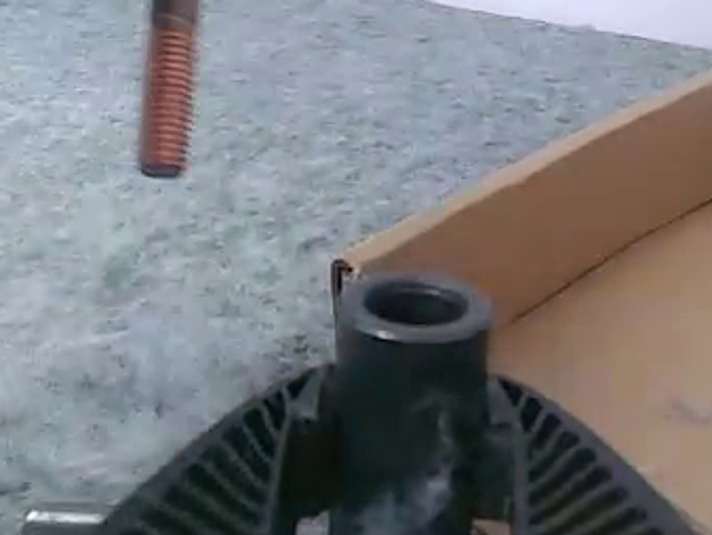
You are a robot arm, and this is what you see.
* **farther from camera (pixel (x=28, y=342) vs the bolt at (x=167, y=26)):** pixel (x=28, y=342)
* **depth at pixel (x=108, y=127):** 0.358m
* **farther object (pixel (x=175, y=413) | the black sleeve at (x=405, y=418)):** pixel (x=175, y=413)
* **proximity winner pixel (x=567, y=64) vs pixel (x=540, y=234):** pixel (x=540, y=234)
